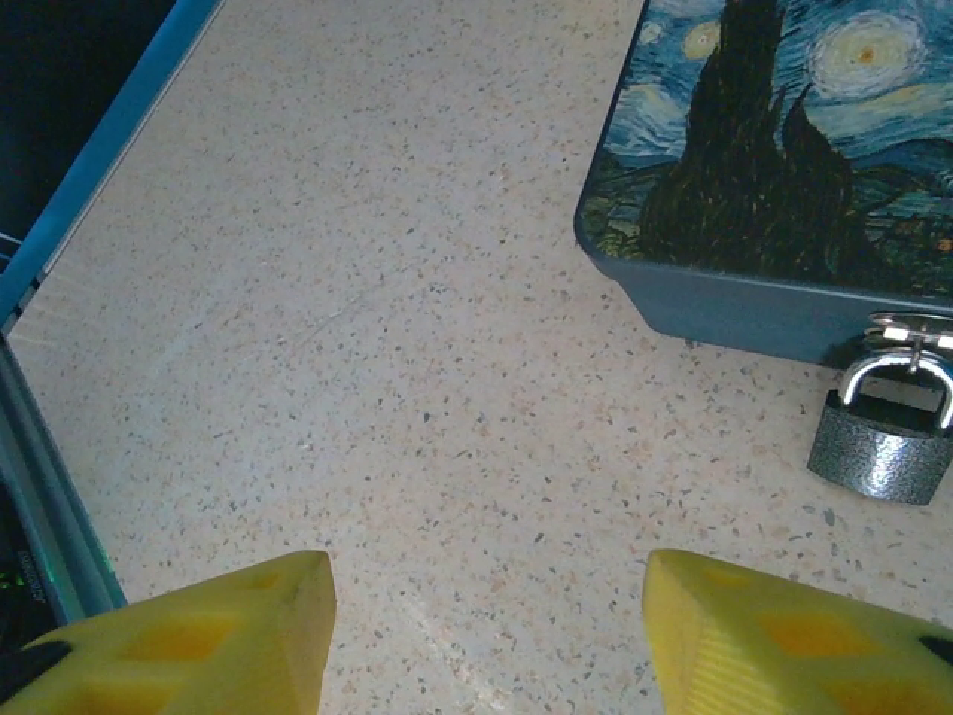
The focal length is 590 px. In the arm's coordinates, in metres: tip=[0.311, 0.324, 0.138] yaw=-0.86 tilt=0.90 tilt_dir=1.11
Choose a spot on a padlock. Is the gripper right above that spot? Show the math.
Padlock: pixel (882, 447)
Going straight down, the gripper lands at: (651, 576)
Error right in the picture ≈ 0.071 m
Error up in the picture ≈ 0.032 m
Picture right, in the arm's axes = (cos(yaw), sin(yaw)) = (cos(-0.86), sin(-0.86)) = (0.652, -0.758)
Picture up, in the arm's axes = (-sin(yaw), cos(yaw)) = (0.758, 0.652)
Move = error right × picture right + error up × picture up = 0.071 × (0.652, -0.758) + 0.032 × (0.758, 0.652) = (0.071, -0.033) m
Target = tip + move = (0.311, 0.324) + (0.071, -0.033) = (0.382, 0.291) m
Length of the move = √(0.071² + (-0.033)²) = 0.078 m
Lined up (within 0.02 m)? 0.078 ≥ 0.02, so no
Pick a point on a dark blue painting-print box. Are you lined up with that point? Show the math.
Dark blue painting-print box: pixel (766, 204)
Going straight down, the gripper lands at: (651, 576)
Error right in the picture ≈ 0.053 m
Error up in the picture ≈ 0.084 m
Picture right, in the arm's axes = (cos(yaw), sin(yaw)) = (cos(-0.86), sin(-0.86)) = (0.652, -0.758)
Picture up, in the arm's axes = (-sin(yaw), cos(yaw)) = (0.758, 0.652)
Move = error right × picture right + error up × picture up = 0.053 × (0.652, -0.758) + 0.084 × (0.758, 0.652) = (0.098, 0.015) m
Target = tip + move = (0.311, 0.324) + (0.098, 0.015) = (0.409, 0.339) m
Length of the move = √(0.098² + 0.015²) = 0.099 m
Lined up (within 0.02 m)? 0.099 ≥ 0.02, so no
